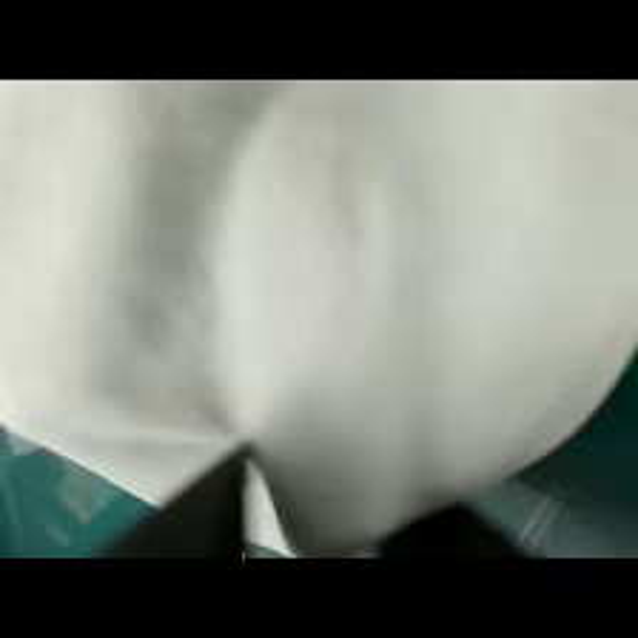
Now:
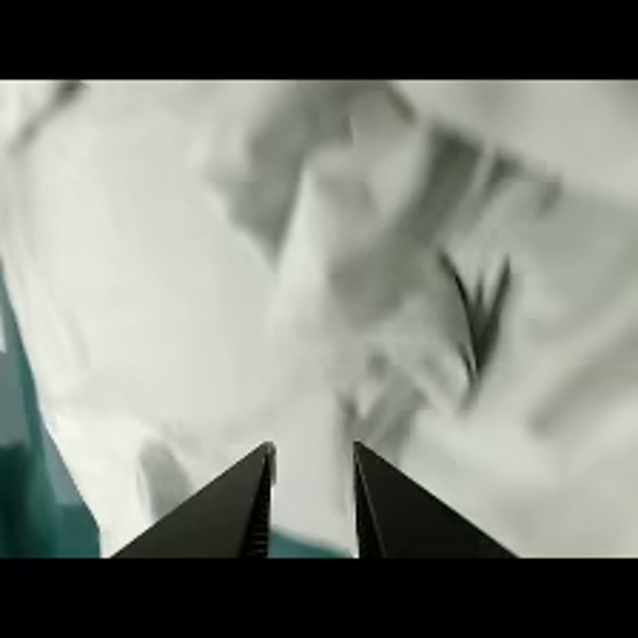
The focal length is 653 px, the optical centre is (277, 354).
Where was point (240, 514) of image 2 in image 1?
on the gripper
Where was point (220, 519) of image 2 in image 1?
on the gripper
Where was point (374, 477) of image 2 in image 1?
on the gripper
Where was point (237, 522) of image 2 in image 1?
on the gripper
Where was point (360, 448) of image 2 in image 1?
on the gripper
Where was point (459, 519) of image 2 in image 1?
on the gripper
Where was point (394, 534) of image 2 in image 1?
on the gripper
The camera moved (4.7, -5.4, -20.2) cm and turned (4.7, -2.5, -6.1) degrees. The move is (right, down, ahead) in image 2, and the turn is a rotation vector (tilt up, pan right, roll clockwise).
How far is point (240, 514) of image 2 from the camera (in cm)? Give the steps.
In image 1: it moves with the camera, so can't triangulate
Depth ≈ 15.2 cm
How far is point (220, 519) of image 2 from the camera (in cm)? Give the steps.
In image 1: it moves with the camera, so can't triangulate
Depth ≈ 14.4 cm
